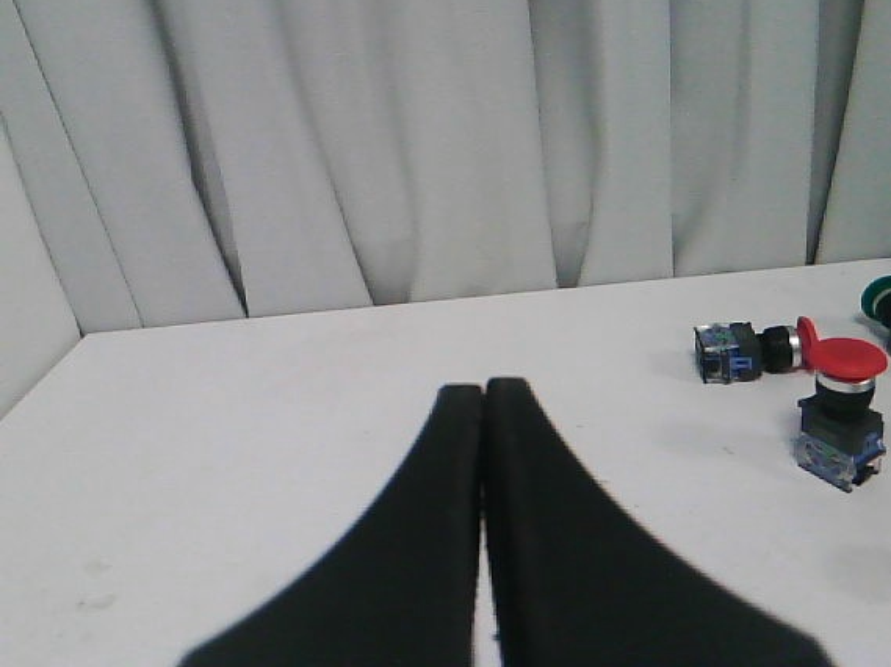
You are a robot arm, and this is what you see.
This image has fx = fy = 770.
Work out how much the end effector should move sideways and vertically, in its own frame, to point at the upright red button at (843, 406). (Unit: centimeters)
Right by 17.5 cm, down by 13.4 cm.
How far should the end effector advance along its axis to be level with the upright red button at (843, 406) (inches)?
9.5 in.
